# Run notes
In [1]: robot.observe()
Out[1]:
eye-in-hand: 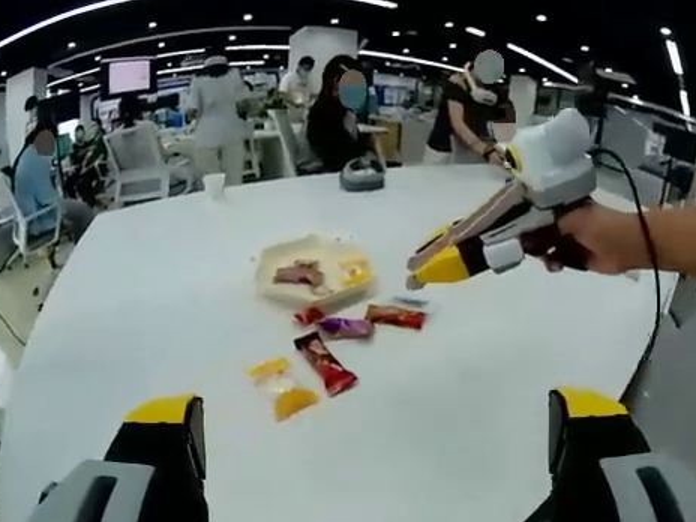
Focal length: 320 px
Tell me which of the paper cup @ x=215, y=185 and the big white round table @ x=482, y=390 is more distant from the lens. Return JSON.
{"value": "paper cup"}
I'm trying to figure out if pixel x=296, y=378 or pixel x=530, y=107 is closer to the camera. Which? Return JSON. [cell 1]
{"value": "pixel x=296, y=378"}
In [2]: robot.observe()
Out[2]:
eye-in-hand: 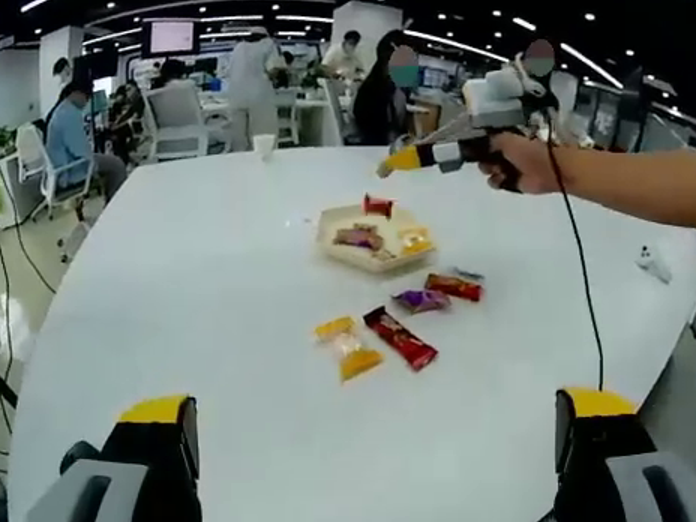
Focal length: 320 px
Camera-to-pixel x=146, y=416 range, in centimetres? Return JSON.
{"value_cm": 7.8}
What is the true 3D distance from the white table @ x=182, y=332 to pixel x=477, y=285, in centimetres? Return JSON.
{"value_cm": 41.5}
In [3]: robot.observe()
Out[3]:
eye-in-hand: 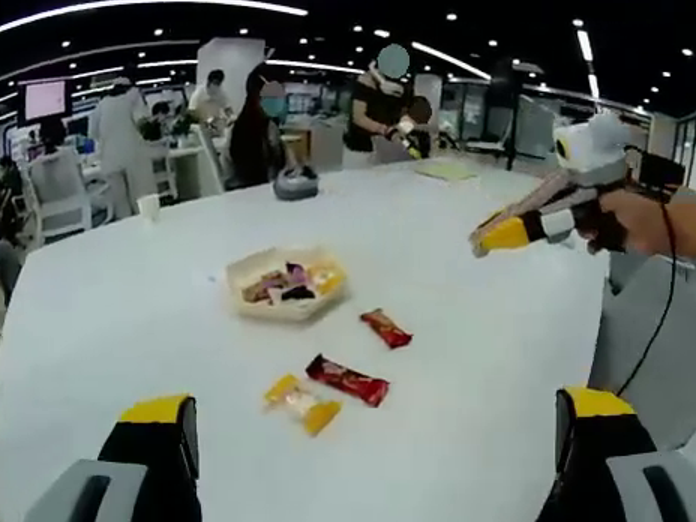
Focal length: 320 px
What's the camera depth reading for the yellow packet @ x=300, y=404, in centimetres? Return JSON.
{"value_cm": 30.6}
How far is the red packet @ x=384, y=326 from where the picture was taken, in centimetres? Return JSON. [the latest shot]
{"value_cm": 43.7}
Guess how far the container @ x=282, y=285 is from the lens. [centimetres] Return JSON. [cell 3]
{"value_cm": 50.5}
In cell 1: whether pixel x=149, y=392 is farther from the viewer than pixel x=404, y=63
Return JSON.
{"value": false}
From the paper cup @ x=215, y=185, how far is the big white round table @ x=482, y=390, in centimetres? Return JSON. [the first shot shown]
{"value_cm": 90.9}
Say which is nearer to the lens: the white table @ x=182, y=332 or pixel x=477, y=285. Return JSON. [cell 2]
{"value": "white table @ x=182, y=332"}
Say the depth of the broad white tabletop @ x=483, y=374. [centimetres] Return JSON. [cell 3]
{"value_cm": 35.9}
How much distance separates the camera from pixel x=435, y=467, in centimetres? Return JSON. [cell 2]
{"value_cm": 23.6}
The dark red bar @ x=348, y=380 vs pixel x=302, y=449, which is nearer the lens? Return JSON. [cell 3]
{"value": "pixel x=302, y=449"}
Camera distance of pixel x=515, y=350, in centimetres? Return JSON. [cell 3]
{"value_cm": 39.3}
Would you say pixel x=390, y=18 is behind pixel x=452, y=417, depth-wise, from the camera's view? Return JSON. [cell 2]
{"value": true}
